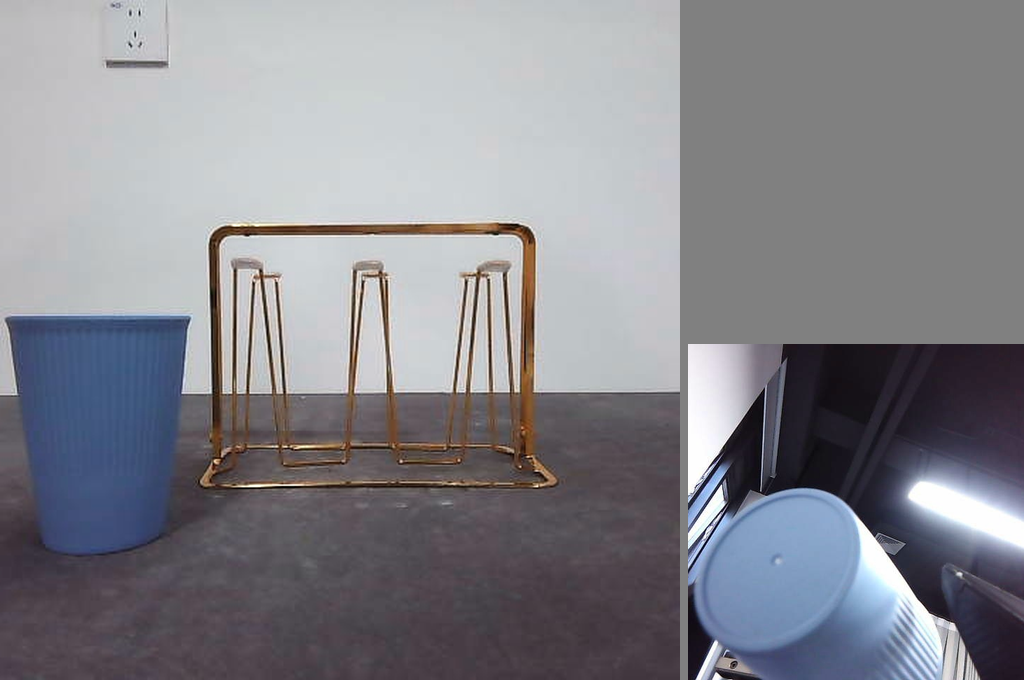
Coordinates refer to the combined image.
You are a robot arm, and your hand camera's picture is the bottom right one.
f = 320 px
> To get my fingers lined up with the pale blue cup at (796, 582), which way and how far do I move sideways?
1.0 cm to the left.
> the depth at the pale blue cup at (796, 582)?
8.4 cm.
